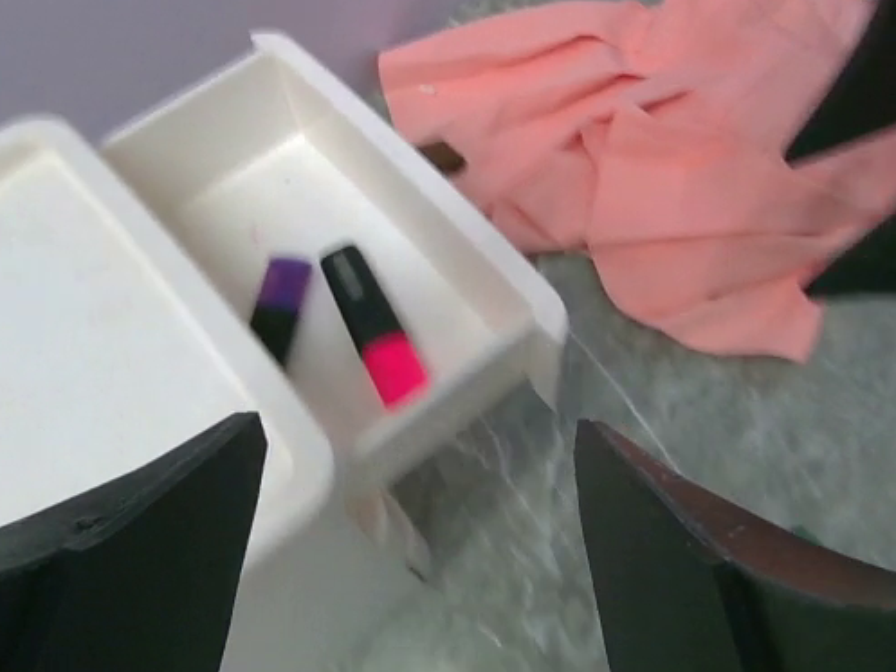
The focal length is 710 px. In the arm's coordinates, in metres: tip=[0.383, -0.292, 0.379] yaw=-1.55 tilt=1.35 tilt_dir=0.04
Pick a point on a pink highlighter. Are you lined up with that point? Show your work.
Pink highlighter: pixel (386, 352)
Going straight down, the gripper lands at: (504, 621)
Error right in the picture ≈ -0.049 m
Error up in the picture ≈ 0.113 m
Picture right, in the arm's axes = (cos(yaw), sin(yaw)) = (cos(-1.55), sin(-1.55)) = (0.021, -1.000)
Picture up, in the arm's axes = (-sin(yaw), cos(yaw)) = (1.000, 0.021)
Move = error right × picture right + error up × picture up = -0.049 × (0.021, -1.000) + 0.113 × (1.000, 0.021) = (0.112, 0.051) m
Goal = tip + move = (0.383, -0.292) + (0.112, 0.051) = (0.495, -0.241) m
Length of the move = √(0.112² + 0.051²) = 0.123 m
Lined up (within 0.02 m)? 0.123 ≥ 0.02, so no
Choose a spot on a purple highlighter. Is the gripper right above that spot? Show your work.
Purple highlighter: pixel (274, 317)
Going straight down, the gripper lands at: (504, 621)
Error right in the picture ≈ -0.113 m
Error up in the picture ≈ 0.137 m
Picture right, in the arm's axes = (cos(yaw), sin(yaw)) = (cos(-1.55), sin(-1.55)) = (0.021, -1.000)
Picture up, in the arm's axes = (-sin(yaw), cos(yaw)) = (1.000, 0.021)
Move = error right × picture right + error up × picture up = -0.113 × (0.021, -1.000) + 0.137 × (1.000, 0.021) = (0.135, 0.116) m
Goal = tip + move = (0.383, -0.292) + (0.135, 0.116) = (0.518, -0.176) m
Length of the move = √(0.135² + 0.116²) = 0.178 m
Lined up (within 0.02 m)? 0.178 ≥ 0.02, so no
